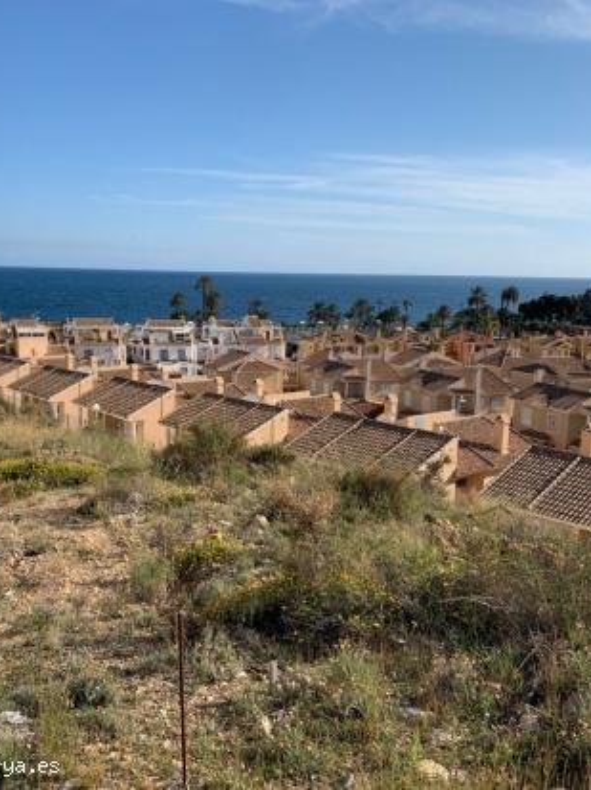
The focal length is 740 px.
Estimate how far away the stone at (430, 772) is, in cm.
418.4
